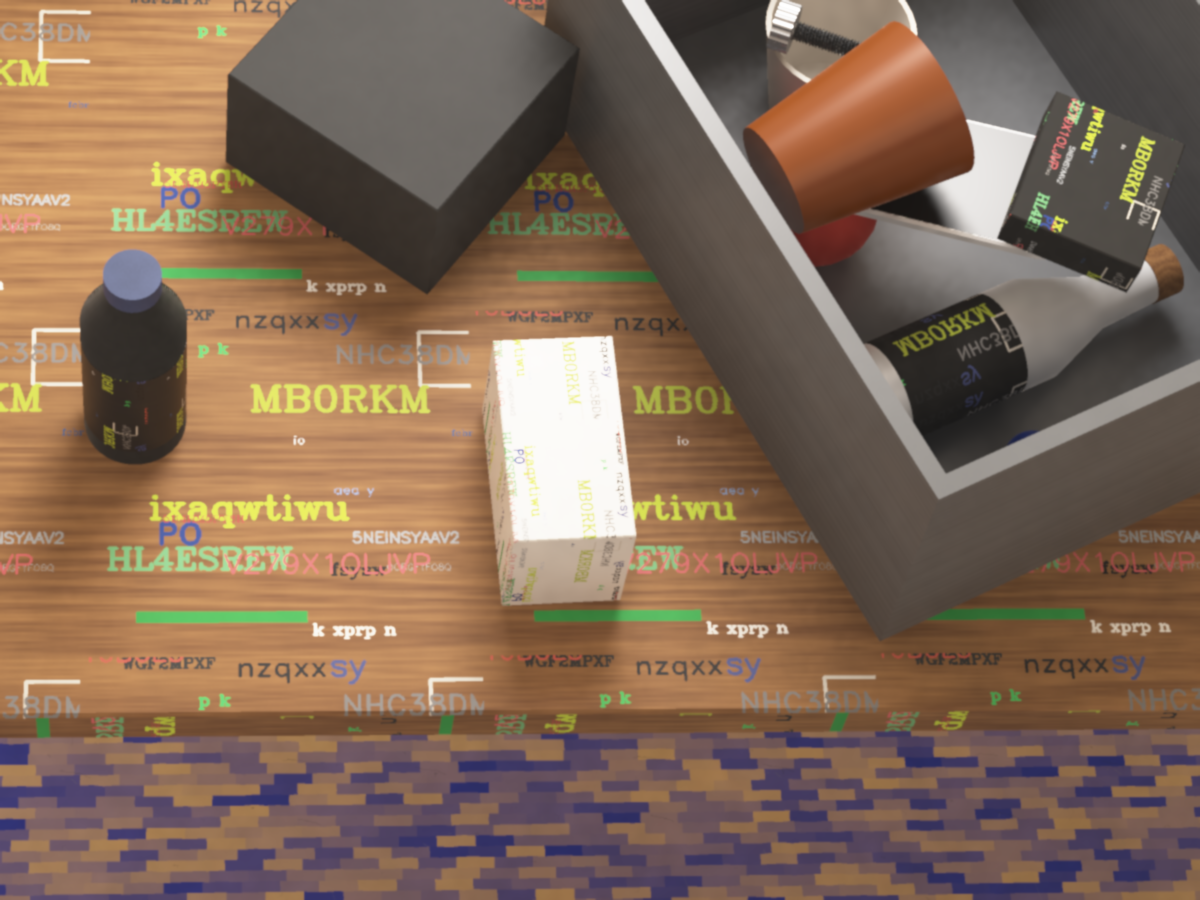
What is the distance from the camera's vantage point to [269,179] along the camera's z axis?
79.54 inches

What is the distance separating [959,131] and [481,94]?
273 millimetres

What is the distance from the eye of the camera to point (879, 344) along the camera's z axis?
1.960 metres

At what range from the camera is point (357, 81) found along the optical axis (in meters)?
1.964

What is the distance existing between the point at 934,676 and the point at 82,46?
24.13 inches

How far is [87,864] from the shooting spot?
272.5cm

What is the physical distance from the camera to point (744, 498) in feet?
6.466

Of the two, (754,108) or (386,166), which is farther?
(754,108)

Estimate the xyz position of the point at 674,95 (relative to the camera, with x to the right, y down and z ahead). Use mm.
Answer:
(40, -189, 1897)

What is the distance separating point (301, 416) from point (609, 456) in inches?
7.45

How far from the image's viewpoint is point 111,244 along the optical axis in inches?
78.90

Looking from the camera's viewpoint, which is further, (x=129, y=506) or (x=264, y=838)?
(x=264, y=838)

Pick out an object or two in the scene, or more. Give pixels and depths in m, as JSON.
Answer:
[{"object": "bolt", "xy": [804, 33], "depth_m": 2.000}]

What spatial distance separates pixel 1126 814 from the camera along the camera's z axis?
9.304 ft

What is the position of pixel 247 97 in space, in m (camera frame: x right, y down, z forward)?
(-0.194, -0.194, 1.964)

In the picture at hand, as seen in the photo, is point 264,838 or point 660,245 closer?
point 660,245

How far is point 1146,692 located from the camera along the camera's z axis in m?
1.941

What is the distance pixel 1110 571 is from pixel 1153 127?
0.875 feet
